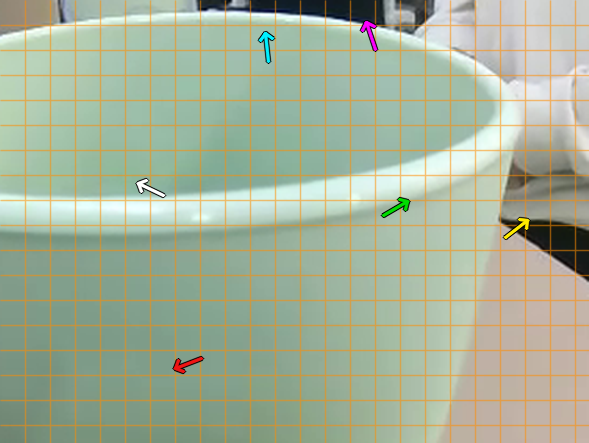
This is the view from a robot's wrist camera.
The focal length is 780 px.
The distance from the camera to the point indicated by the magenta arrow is 232.6 cm.
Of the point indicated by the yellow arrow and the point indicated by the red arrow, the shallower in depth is the point indicated by the red arrow.
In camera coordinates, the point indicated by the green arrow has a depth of 6.2 cm.
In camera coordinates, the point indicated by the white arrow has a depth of 12.4 cm.
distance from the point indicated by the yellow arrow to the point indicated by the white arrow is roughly 55.2 cm
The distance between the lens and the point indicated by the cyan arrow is 11.7 cm.
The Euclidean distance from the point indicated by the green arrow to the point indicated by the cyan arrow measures 6.3 cm.
